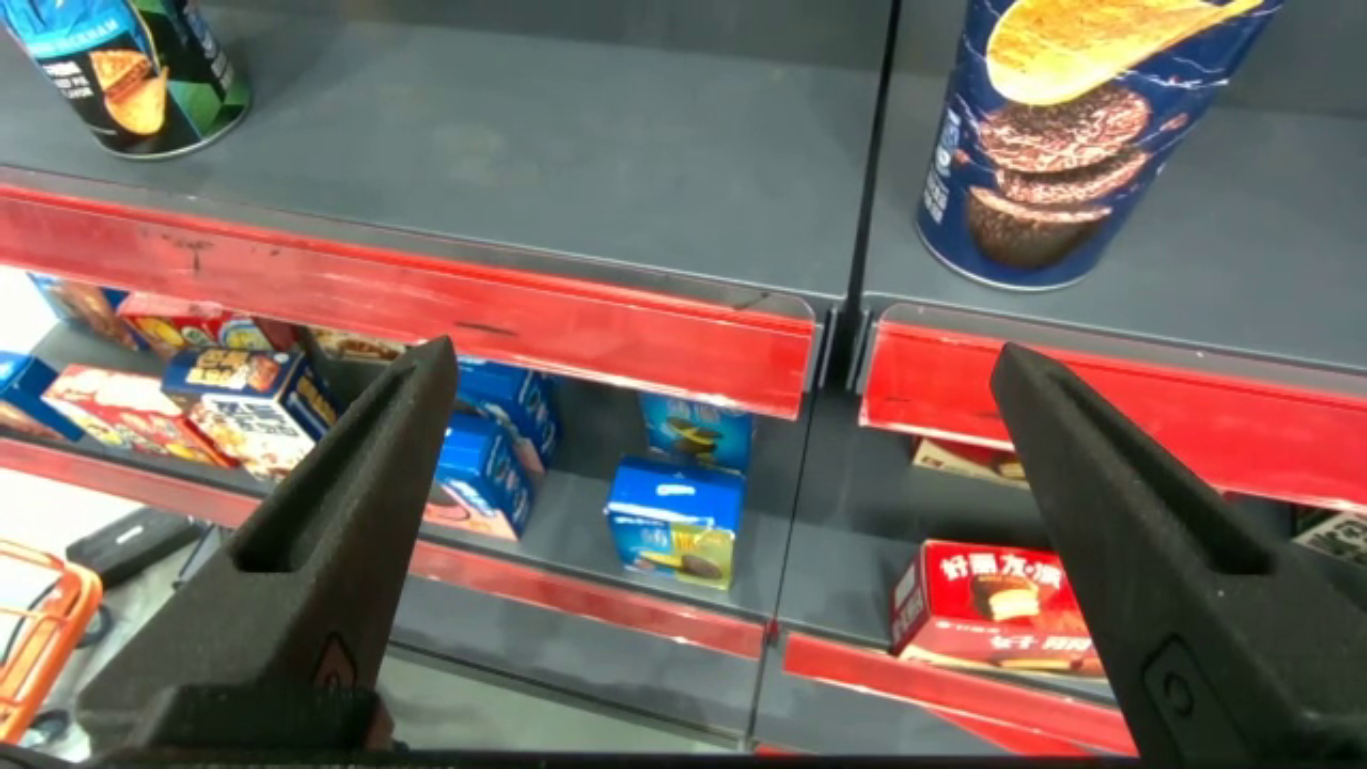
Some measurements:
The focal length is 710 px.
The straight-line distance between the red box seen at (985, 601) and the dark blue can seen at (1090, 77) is 38.5 centimeters.
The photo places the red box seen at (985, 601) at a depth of 48.4 centimeters.
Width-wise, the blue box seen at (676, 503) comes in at 9.7 centimeters.
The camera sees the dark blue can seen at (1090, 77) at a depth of 19.4 centimeters.
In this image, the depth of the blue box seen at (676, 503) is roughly 51.4 centimeters.
